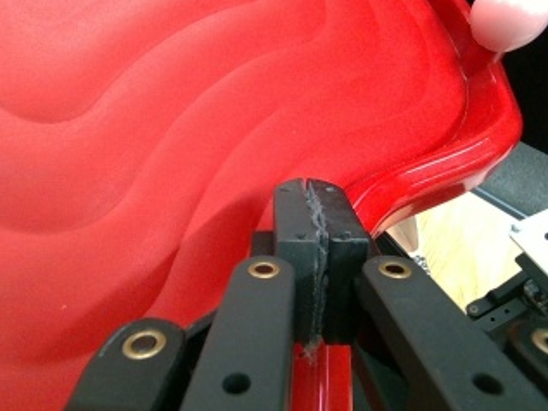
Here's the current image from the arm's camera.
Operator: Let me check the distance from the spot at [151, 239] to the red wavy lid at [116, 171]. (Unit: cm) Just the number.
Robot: 3.0
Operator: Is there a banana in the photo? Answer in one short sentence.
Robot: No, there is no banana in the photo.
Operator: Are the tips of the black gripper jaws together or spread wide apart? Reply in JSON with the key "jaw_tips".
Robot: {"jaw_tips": "together"}
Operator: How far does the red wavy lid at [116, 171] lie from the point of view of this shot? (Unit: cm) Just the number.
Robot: 14.3
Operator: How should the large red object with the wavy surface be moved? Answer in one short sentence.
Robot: Keep a firm grip on its rim and move it slowly so it doesn't tip or slip.
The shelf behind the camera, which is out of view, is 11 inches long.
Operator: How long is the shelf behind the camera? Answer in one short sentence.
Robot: The shelf is 11 inches long.
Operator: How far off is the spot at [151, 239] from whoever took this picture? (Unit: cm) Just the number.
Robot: 13.9
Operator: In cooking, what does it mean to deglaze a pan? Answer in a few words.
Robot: Loosening browned bits with liquid
